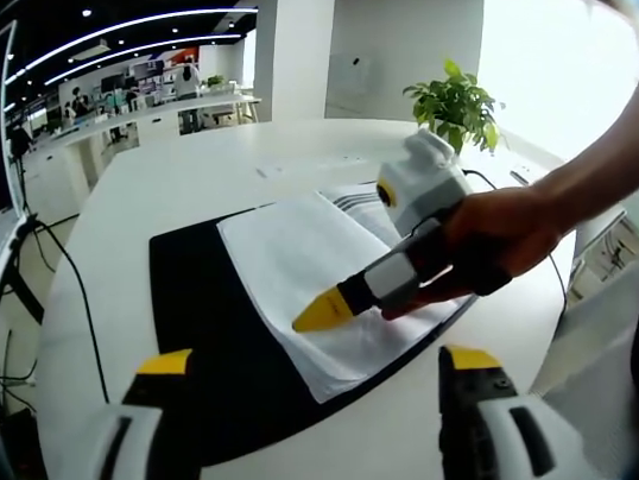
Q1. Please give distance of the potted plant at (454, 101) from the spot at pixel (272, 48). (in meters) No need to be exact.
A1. approx. 2.32m

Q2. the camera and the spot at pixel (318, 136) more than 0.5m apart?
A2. yep

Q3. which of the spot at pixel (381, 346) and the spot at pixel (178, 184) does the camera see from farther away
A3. the spot at pixel (178, 184)

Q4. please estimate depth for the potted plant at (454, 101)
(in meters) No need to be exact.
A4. approx. 0.70m

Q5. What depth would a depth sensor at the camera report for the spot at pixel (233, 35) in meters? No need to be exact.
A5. approx. 4.71m

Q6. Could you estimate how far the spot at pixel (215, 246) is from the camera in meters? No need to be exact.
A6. approx. 0.32m

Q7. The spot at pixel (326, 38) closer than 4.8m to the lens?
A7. yep

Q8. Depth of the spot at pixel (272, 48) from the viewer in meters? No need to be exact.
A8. approx. 2.09m

